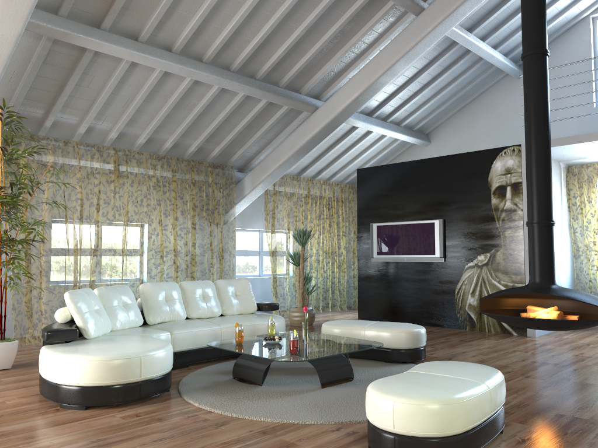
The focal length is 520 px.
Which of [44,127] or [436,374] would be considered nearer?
[436,374]

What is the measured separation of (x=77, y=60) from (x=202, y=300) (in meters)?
2.98

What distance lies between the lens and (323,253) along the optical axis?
17.1 metres

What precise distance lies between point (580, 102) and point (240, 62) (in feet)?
17.7

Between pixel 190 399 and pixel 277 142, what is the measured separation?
5.37m

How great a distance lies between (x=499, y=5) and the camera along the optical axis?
726 centimetres

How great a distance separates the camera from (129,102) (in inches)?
259

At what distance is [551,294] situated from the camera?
4.55 meters

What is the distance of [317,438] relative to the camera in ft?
9.91

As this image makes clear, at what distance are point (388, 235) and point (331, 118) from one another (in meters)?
2.25

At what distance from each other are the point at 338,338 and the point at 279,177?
4.12 m

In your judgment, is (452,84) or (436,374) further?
(452,84)

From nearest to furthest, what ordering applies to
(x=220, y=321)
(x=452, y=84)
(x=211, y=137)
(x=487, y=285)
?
(x=220, y=321), (x=487, y=285), (x=211, y=137), (x=452, y=84)

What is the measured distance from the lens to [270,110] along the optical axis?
7727 mm

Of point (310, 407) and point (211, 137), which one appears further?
point (211, 137)

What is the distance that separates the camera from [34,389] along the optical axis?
415 centimetres

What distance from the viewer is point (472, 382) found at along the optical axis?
2.89m

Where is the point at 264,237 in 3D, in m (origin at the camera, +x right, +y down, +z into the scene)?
(-0.68, 0.26, 10.34)

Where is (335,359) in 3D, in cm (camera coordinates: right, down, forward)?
(30, 109, 419)

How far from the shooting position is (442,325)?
779 cm

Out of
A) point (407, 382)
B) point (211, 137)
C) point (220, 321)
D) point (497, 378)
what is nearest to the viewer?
point (407, 382)

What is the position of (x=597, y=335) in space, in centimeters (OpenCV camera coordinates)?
(404, 151, 702)

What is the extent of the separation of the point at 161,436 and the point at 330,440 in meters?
1.00
